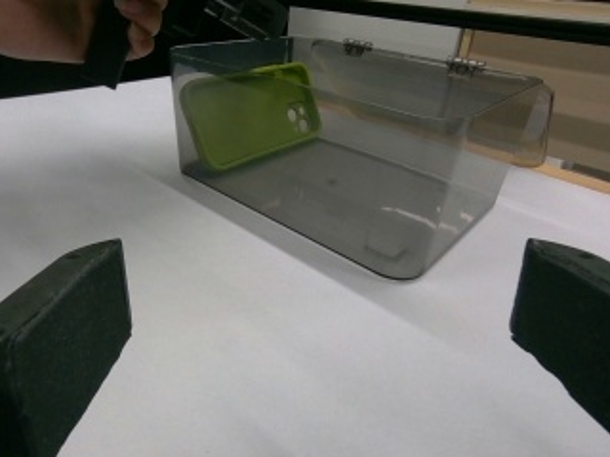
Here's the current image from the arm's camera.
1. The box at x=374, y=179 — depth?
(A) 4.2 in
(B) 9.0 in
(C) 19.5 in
(B)
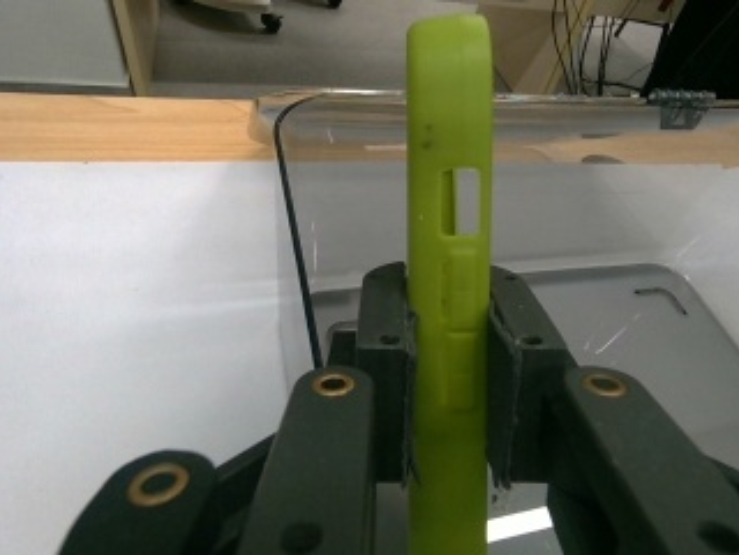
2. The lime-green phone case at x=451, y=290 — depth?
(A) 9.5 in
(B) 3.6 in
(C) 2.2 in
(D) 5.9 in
(B)
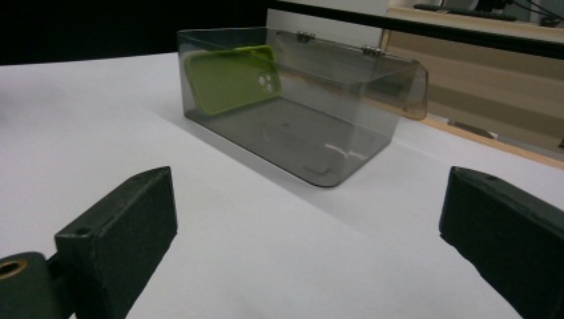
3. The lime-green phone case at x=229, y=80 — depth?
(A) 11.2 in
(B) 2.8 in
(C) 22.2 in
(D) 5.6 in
(A)
